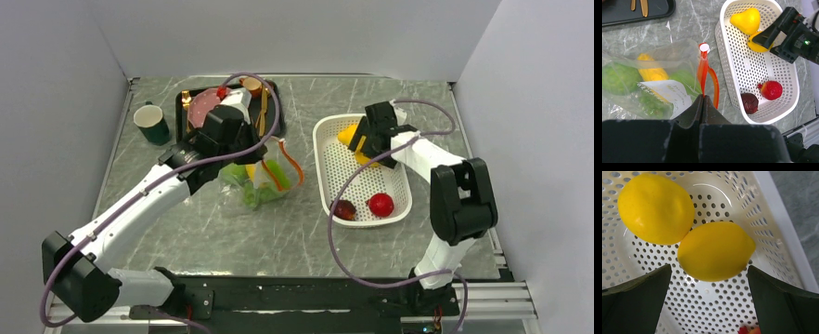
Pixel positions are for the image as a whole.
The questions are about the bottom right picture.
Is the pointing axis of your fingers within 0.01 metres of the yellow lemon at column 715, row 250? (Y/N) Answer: N
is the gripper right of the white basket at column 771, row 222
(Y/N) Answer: N
